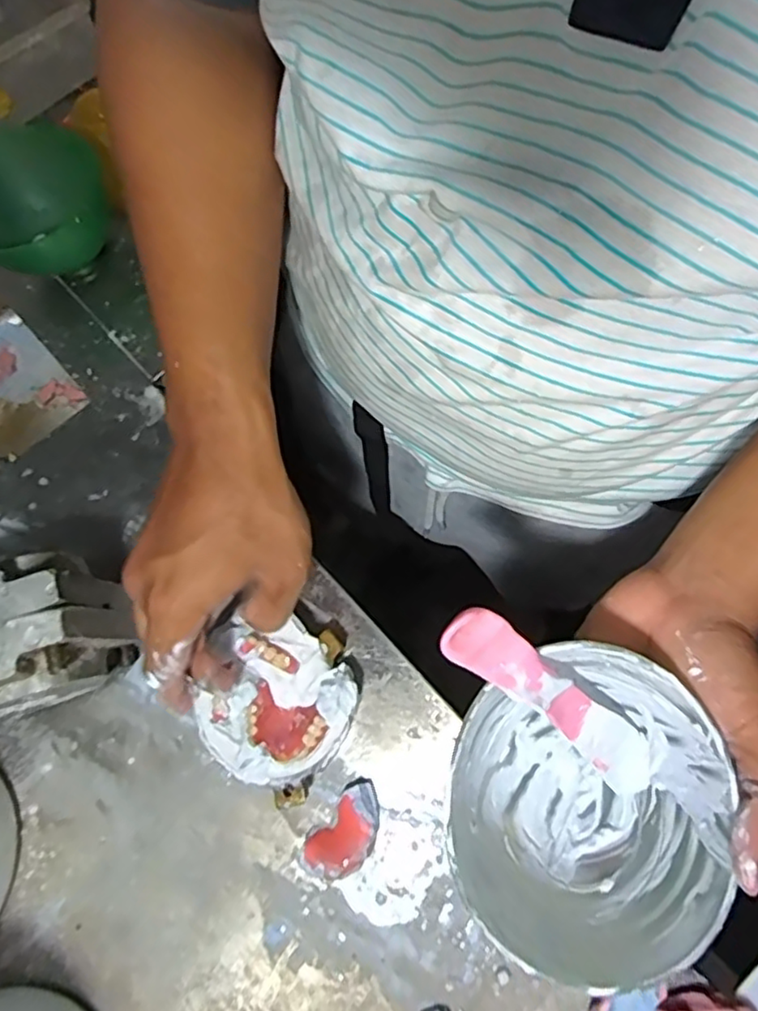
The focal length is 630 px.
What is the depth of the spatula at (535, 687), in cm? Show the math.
Opposite edges: (452, 620), (650, 775)
True span: about 11.9 cm
Span in pixels = sqrt((650 - 452)^2 + (775 - 620)^2) = 251 px
Depth = focal length * true span / span in pixels = 630 * 11.9 / 251 = 29.9 cm
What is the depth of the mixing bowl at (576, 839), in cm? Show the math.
Opposite edges: (595, 644), (595, 993)
True span: about 17.3 cm
Span in pixels = 993 - 644 = 349 px
Depth = focal length * true span / span in pixels = 630 * 17.3 / 349 = 31.2 cm
